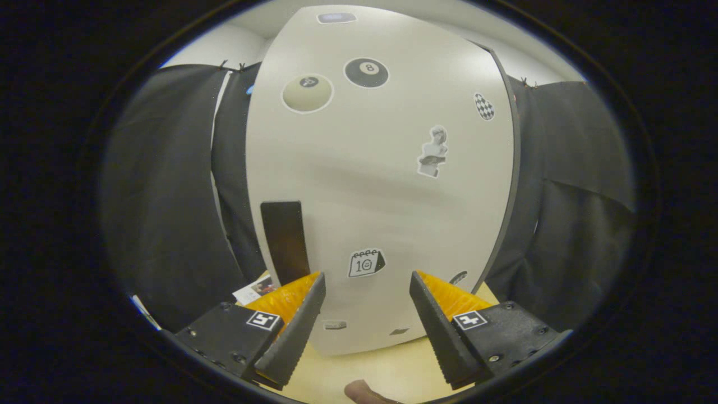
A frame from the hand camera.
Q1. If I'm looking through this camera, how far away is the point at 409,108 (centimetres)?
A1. roughly 15.0 cm

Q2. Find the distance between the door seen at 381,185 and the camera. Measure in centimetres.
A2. roughly 16.8 cm

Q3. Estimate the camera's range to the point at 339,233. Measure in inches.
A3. roughly 6.8 in

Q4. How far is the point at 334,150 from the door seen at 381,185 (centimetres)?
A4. roughly 5.7 cm

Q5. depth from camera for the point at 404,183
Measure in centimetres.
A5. roughly 17.4 cm

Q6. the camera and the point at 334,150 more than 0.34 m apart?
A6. no

